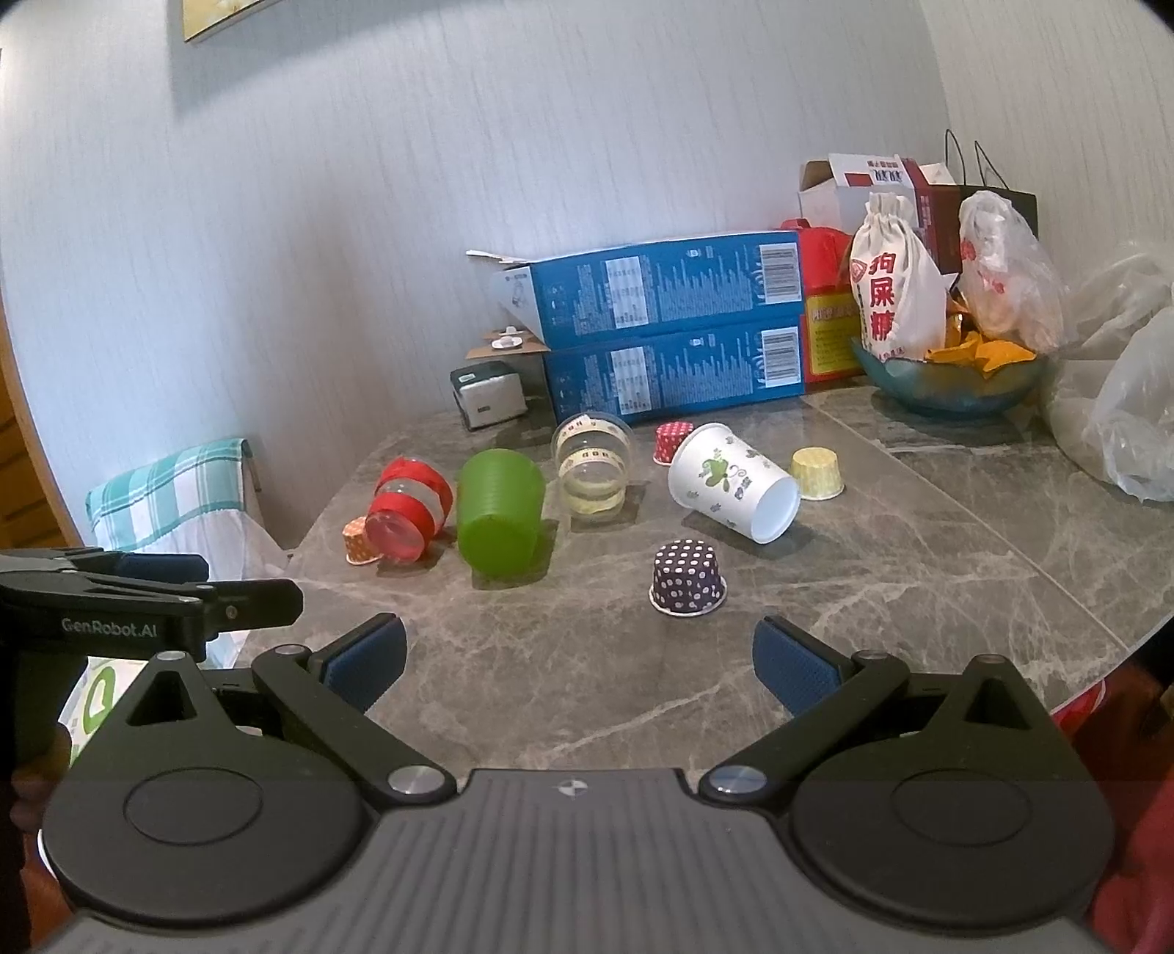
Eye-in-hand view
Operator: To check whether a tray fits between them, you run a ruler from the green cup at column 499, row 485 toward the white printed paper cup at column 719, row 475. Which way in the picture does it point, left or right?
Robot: right
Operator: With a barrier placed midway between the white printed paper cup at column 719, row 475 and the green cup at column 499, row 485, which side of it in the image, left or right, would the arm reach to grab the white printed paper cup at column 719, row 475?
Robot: right
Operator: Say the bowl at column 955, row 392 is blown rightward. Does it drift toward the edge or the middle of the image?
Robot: the edge
